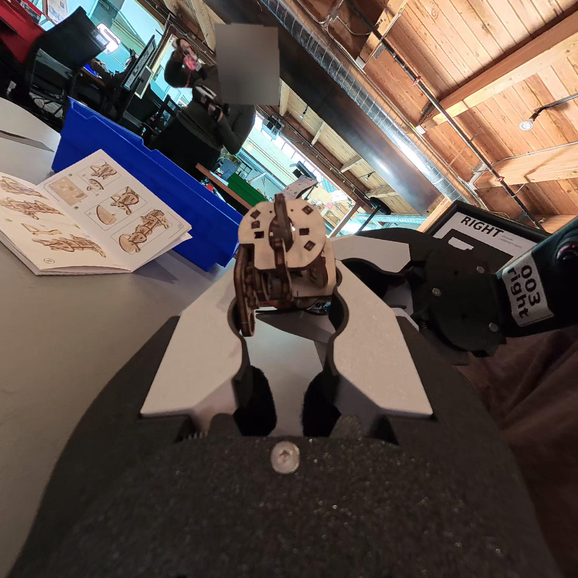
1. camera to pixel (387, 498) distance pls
The range from the camera to pixel (387, 498) is 4.4cm.
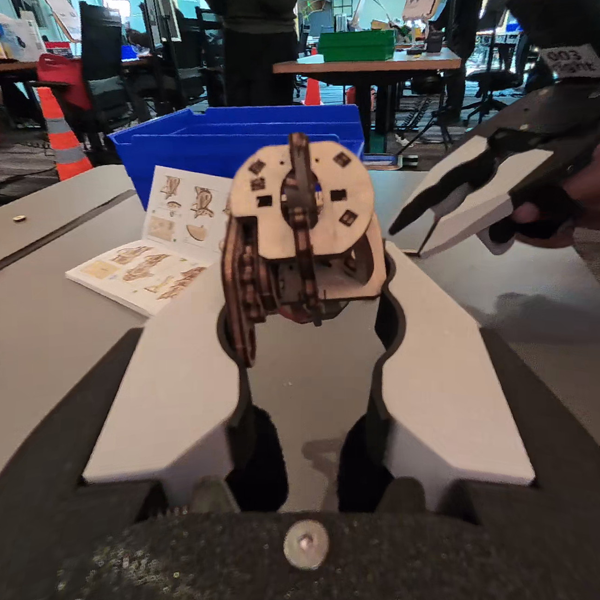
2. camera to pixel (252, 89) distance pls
The range from the camera to pixel (252, 89) is 167.9cm.
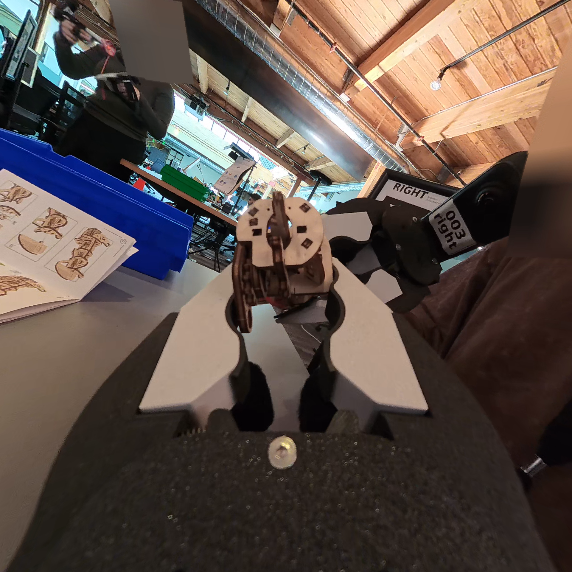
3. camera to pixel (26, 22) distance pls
The range from the camera to pixel (26, 22) is 106.9cm.
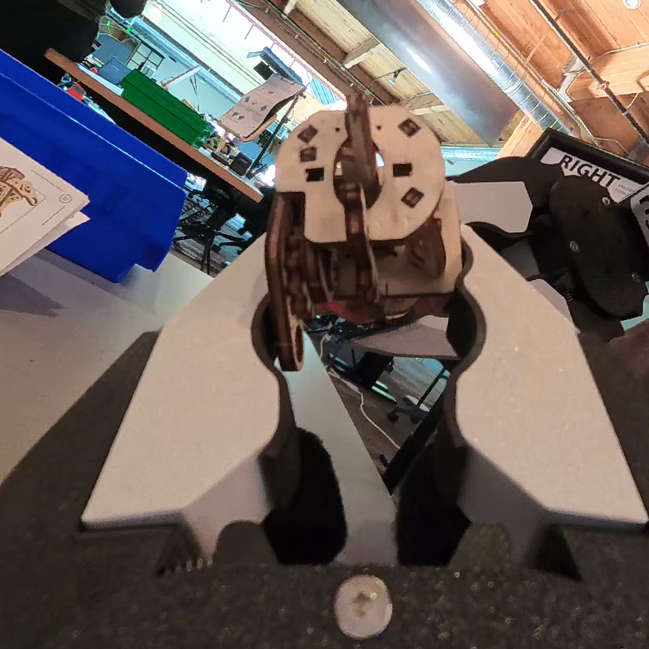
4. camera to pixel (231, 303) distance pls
The range from the camera to pixel (231, 303) is 10.4cm.
